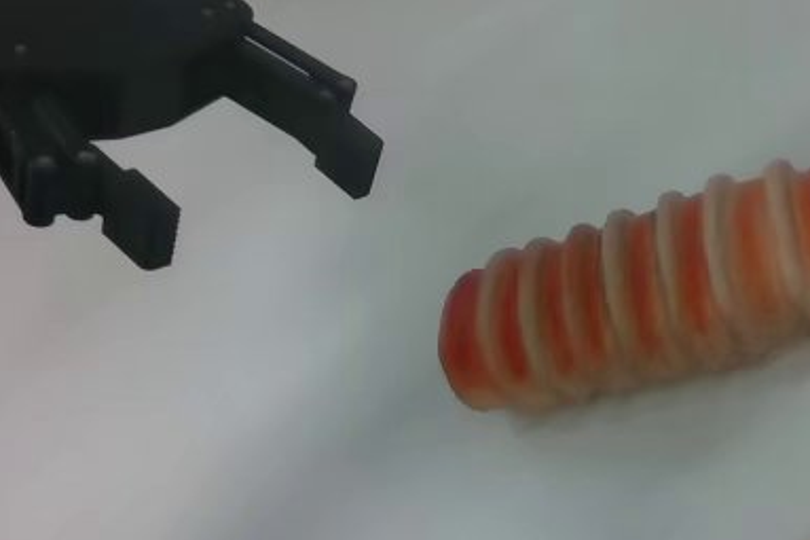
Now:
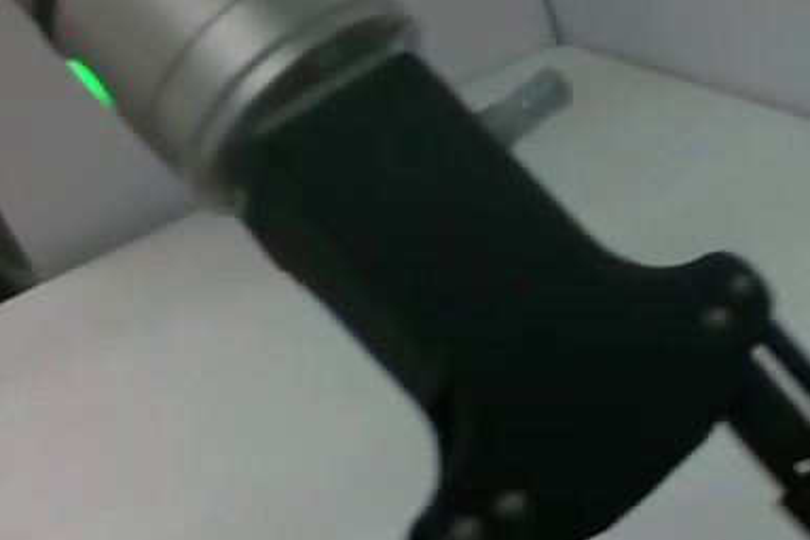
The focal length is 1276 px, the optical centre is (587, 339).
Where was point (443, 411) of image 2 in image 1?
moved
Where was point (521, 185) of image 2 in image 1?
moved
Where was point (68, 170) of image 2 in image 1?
out of view
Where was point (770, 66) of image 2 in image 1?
out of view
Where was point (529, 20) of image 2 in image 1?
out of view
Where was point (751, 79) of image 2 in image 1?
out of view
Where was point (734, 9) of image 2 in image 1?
out of view
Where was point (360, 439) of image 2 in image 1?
[525, 143]
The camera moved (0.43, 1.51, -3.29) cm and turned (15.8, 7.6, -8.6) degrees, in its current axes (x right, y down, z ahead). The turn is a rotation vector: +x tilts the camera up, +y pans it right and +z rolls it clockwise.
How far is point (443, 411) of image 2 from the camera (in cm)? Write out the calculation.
In image 1: it moved, so can't triangulate
Estimated depth ~ 21.4 cm
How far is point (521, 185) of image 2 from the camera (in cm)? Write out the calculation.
In image 1: it moved, so can't triangulate
Estimated depth ~ 21.5 cm
